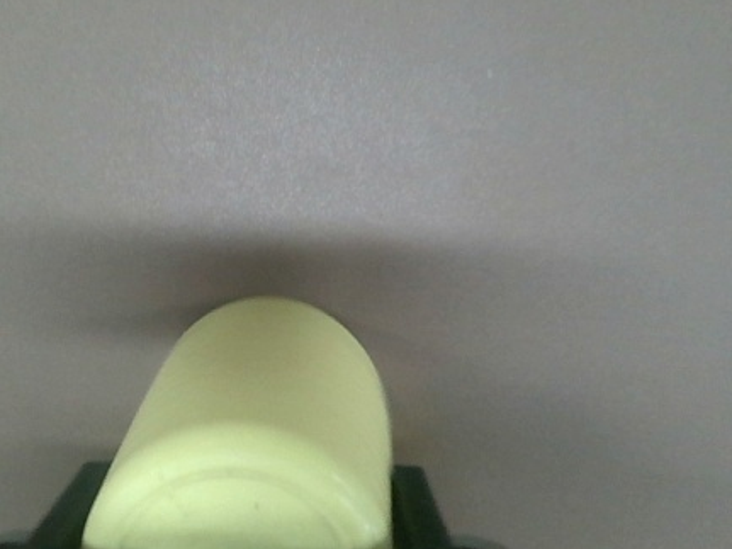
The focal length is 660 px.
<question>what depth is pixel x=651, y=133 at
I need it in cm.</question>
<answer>19.6</answer>
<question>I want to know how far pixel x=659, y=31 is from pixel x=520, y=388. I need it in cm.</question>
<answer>11.0</answer>
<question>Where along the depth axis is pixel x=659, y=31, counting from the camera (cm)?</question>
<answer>19.3</answer>
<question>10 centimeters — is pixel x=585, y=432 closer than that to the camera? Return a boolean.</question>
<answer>false</answer>
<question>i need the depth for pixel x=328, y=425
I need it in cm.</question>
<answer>13.1</answer>
